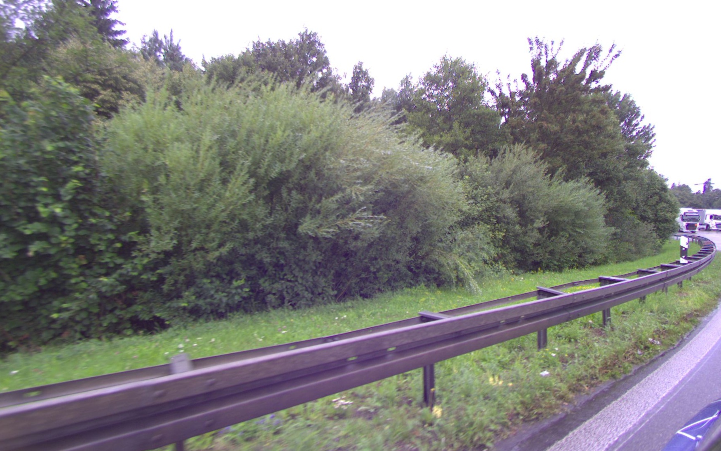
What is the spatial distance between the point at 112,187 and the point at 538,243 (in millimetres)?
14971

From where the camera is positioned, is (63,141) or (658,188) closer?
(63,141)

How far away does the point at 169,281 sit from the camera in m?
7.67

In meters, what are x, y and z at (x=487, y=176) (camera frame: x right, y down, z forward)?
(4.65, -1.72, 14.96)

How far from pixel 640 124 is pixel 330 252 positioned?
30.0 meters

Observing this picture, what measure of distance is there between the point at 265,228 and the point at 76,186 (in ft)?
9.84

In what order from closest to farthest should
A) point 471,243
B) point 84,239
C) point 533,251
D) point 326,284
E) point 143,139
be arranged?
1. point 84,239
2. point 143,139
3. point 326,284
4. point 471,243
5. point 533,251

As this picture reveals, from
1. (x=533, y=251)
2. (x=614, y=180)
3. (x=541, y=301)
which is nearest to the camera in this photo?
(x=541, y=301)

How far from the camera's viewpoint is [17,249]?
5767 millimetres

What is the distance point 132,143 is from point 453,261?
23.6ft

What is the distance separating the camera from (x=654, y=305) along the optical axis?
7.13 metres

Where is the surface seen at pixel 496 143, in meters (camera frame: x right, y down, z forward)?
(6.54, -3.78, 19.69)

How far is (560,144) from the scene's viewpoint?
1983 centimetres

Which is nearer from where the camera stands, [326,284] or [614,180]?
[326,284]

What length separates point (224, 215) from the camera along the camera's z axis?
6781mm

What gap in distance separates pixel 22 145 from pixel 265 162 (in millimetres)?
3382

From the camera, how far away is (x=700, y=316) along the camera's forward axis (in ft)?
22.7

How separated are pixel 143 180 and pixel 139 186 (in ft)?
0.46

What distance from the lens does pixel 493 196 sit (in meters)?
14.3

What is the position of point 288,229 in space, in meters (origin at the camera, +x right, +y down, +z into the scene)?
(-1.55, 0.08, 8.87)

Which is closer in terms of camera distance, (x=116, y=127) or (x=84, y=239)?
(x=84, y=239)

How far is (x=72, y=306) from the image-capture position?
6.26 m

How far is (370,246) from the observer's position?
31.1 ft
